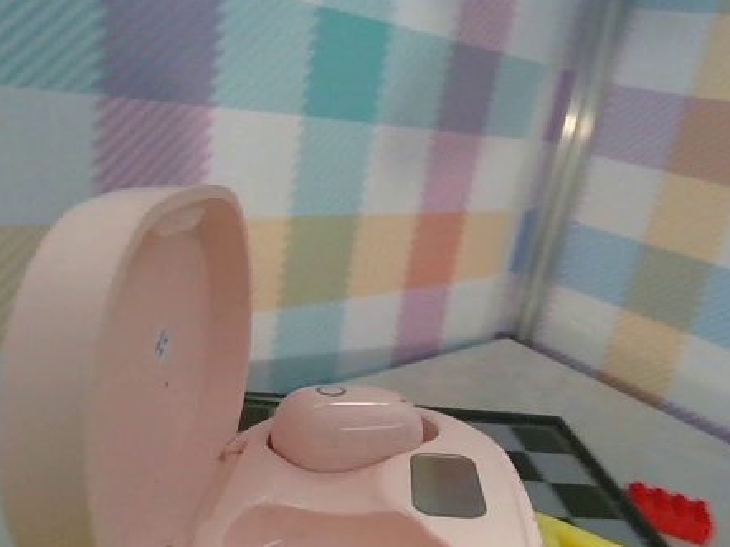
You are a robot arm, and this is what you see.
### Measure the pink earbud seen at (327,427) for me, longest side.
a) 95 millimeters b) 20 millimeters c) 44 millimeters
b) 20 millimeters

### In terms of depth, which comes first from the camera: the pink earbud seen at (327,427) or the lid seen at (90,513)?
a) the lid b) the pink earbud
a) the lid

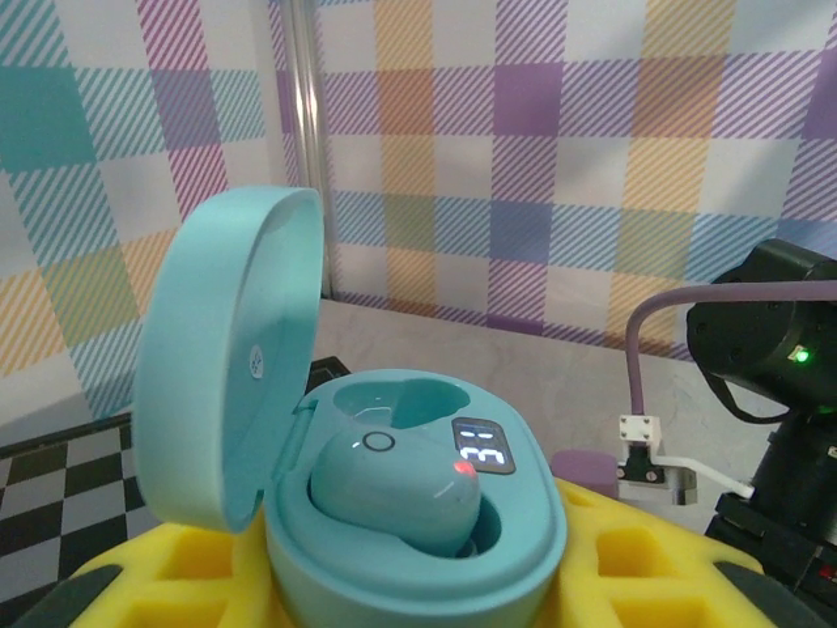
### Measure the seated earbud seen at (396,483) for me, longest side.
a) 10 millimeters b) 86 millimeters c) 21 millimeters d) 42 millimeters
c) 21 millimeters

